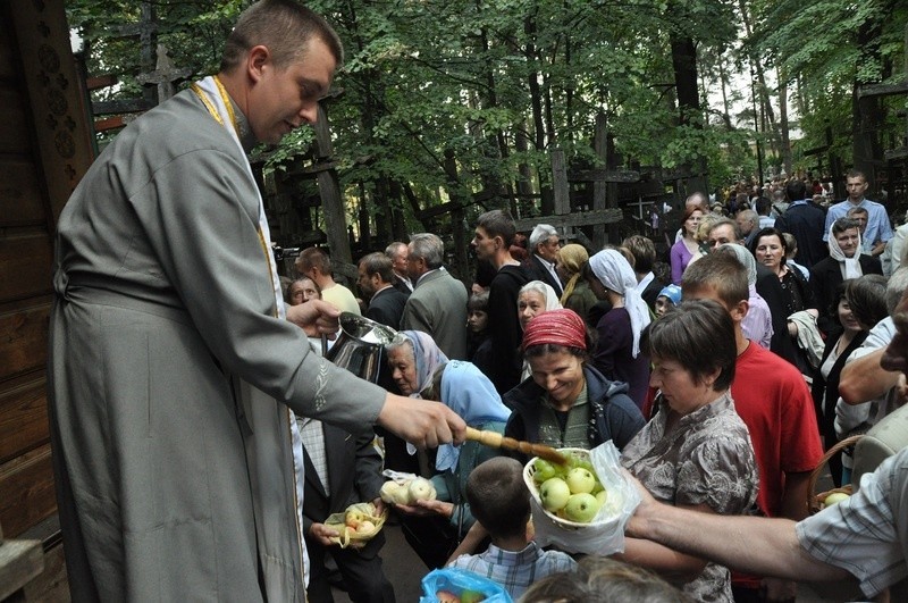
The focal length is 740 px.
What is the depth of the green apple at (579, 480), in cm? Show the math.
Endpoints: (565, 481), (596, 481)
Physical size ≈ 8.7 cm
Size in the image = 596 − 565 = 31 px
Depth = focal length × physical size / size in the image = 740 × 8.7 / 31 = 207.7 cm
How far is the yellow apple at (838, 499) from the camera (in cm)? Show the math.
Endpoints: (823, 505), (849, 495)
Physical size ≈ 10.5 cm
Size in the image = √((849 − 823)² + (505 − 495)²) = 28 px
Depth = focal length × physical size / size in the image = 740 × 10.5 / 28 = 277.5 cm
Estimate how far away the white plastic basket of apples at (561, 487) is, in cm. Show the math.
Endpoints: (529, 489), (605, 489)
Physical size ≈ 22.4 cm
Size in the image = 605 − 529 = 76 px
Depth = focal length × physical size / size in the image = 740 × 22.4 / 76 = 218.1 cm
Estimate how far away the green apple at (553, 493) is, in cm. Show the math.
Endpoints: (555, 477), (555, 513)
Physical size ≈ 10.2 cm
Size in the image = 513 − 477 = 36 px
Depth = focal length × physical size / size in the image = 740 × 10.2 / 36 = 209.7 cm
